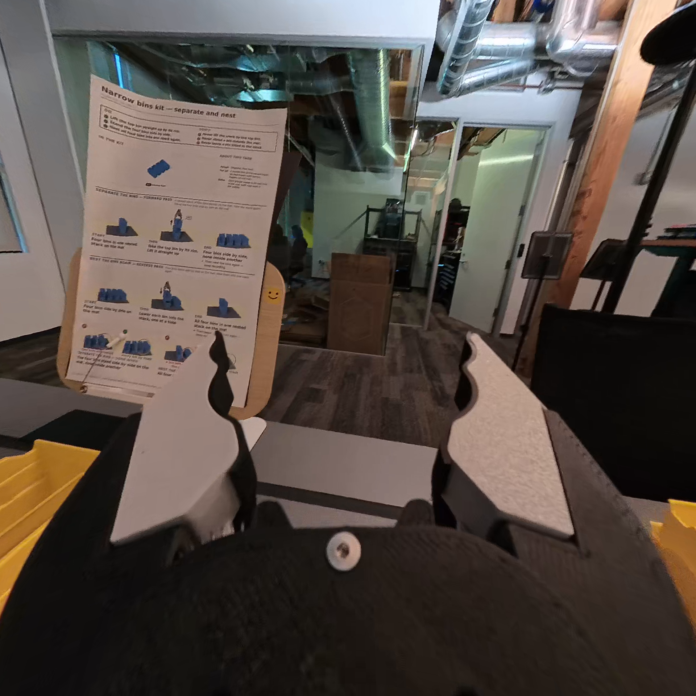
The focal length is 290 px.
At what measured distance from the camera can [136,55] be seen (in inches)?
129.80

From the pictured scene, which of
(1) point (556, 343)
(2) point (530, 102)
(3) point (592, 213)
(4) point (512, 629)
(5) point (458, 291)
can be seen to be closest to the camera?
(4) point (512, 629)

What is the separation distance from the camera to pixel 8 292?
97.02 inches

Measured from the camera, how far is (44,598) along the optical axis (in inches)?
1.89

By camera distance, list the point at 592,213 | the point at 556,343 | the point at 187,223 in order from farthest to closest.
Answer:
the point at 592,213, the point at 556,343, the point at 187,223

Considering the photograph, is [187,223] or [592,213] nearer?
[187,223]

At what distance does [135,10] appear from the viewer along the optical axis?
84.85 inches

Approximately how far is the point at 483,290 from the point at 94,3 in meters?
4.61

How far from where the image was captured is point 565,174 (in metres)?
3.60

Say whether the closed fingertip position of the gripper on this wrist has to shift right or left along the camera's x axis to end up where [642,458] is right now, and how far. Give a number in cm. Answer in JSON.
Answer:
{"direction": "right", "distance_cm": 67.9}

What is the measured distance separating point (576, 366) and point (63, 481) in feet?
3.12

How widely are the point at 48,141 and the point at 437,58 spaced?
346.0 cm

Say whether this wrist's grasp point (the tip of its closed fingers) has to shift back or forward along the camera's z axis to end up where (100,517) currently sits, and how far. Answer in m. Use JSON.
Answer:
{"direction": "back", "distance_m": 0.094}

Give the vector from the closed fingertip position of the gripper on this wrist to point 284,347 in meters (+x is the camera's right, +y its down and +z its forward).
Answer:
(-0.640, 0.004, 2.809)

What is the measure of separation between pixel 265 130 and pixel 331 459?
0.54 metres

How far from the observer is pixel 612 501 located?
0.201 feet

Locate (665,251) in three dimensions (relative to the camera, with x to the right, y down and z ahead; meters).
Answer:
(1.838, -0.562, 1.691)

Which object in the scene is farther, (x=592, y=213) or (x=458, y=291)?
(x=458, y=291)

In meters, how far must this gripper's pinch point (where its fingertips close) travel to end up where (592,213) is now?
2.95

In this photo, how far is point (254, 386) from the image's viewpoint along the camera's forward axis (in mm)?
417

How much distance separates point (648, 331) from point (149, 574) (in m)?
0.94

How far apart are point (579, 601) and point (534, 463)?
26mm

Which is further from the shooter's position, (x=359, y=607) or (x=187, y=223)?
(x=187, y=223)

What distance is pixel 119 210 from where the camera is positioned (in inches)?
17.16

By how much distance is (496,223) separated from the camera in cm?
384.5

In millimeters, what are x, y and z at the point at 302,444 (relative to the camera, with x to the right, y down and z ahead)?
(-88, 185, 559)

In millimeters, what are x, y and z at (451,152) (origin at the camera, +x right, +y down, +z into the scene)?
(1191, -2243, 3349)
